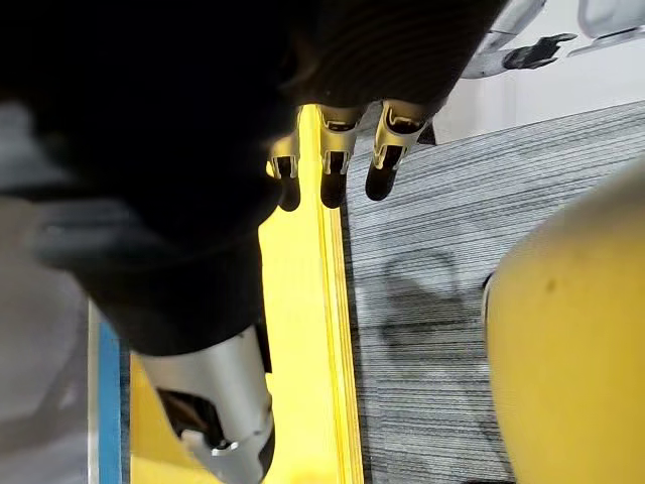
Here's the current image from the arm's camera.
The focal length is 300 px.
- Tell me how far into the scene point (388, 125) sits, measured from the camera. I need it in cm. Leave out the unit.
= 12.2
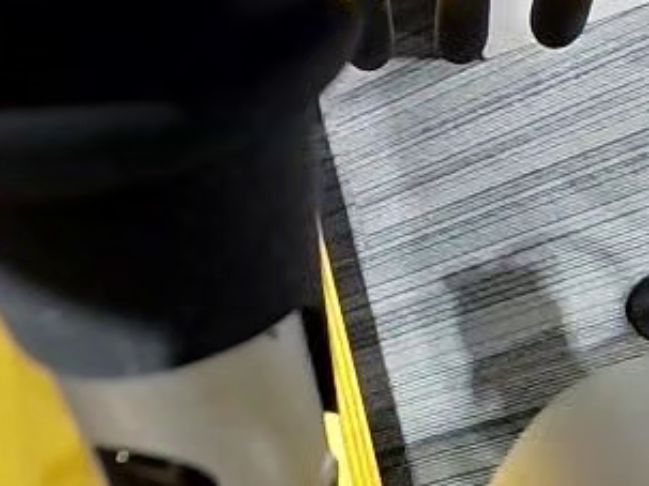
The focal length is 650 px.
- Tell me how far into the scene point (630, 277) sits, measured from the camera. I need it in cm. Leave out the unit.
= 53.0
